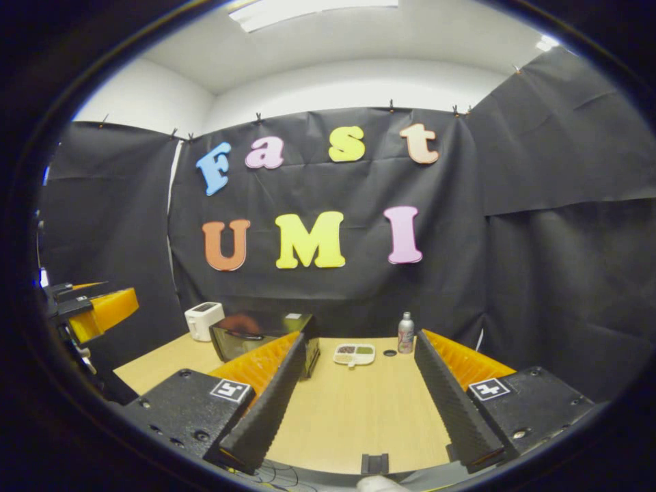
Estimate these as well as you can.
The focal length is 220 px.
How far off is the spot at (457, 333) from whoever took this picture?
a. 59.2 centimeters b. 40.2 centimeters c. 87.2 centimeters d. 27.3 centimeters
c.
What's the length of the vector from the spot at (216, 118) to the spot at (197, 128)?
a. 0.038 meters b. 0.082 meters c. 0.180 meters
c.
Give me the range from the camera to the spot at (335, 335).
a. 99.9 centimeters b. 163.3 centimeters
a.
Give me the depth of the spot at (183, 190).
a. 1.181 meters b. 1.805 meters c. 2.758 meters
a.
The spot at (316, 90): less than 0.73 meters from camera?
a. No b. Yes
a.
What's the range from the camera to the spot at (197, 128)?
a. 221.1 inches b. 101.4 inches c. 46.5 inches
c.
